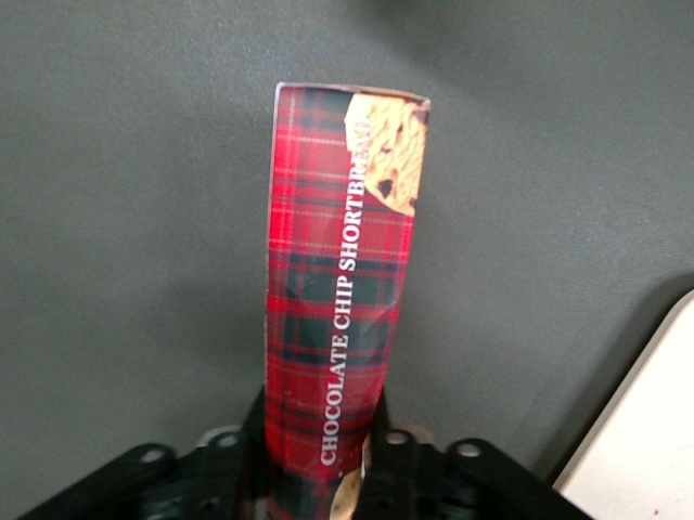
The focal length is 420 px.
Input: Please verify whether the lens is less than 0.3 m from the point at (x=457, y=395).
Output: yes
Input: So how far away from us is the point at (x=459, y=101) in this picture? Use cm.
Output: 18.8 cm
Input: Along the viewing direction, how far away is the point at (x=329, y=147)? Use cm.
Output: 9.4 cm
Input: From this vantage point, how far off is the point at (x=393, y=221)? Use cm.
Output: 10.0 cm
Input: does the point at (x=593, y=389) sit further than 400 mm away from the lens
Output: no
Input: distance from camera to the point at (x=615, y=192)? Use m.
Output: 0.202 m
